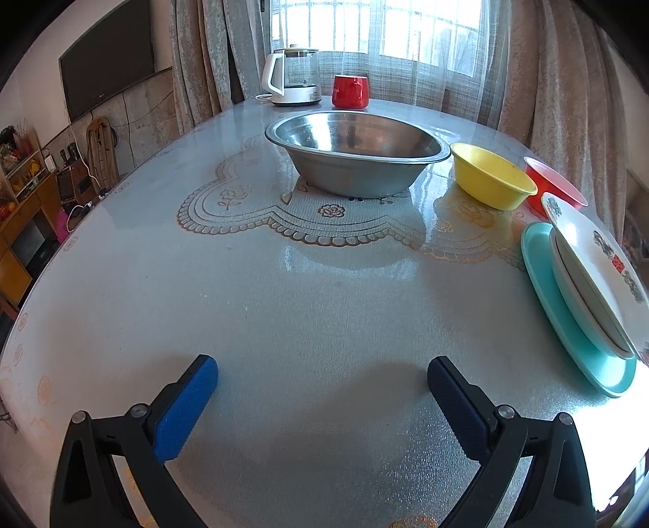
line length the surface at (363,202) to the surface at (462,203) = 11.1 centimeters
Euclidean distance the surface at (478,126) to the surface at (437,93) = 37.5 centimeters
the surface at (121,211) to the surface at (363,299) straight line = 28.8 centimeters
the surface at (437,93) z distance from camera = 75.2 centimeters
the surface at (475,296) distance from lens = 14.3 centimeters
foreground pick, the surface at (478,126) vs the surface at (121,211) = The surface at (121,211)
